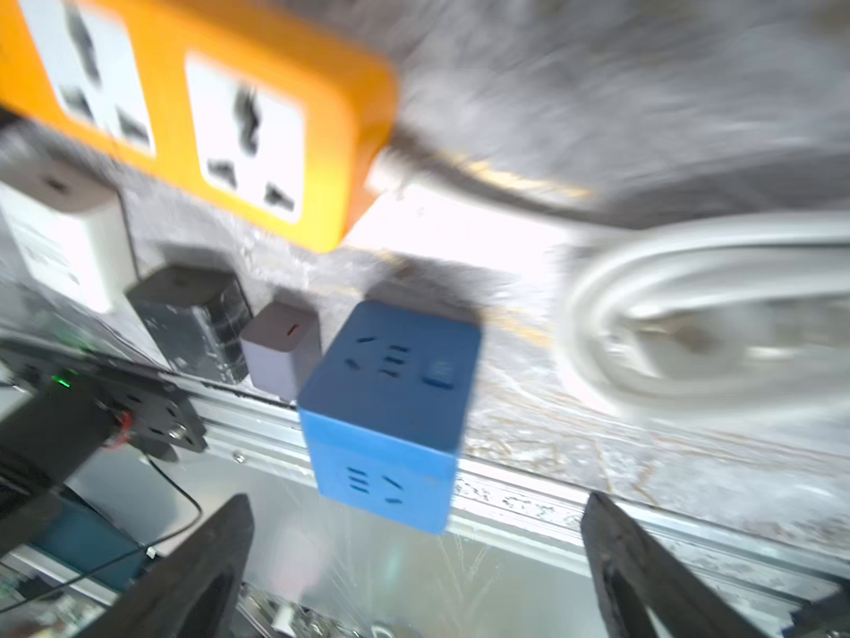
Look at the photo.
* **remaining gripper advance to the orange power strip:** 45 millimeters
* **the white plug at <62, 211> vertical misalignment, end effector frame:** Up by 56 millimeters
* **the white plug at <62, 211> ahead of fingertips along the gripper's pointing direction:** 95 millimeters
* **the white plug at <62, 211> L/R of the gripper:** Left
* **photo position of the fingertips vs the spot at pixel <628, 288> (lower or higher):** Lower
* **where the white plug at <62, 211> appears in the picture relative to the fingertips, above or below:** Above
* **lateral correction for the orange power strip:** Left
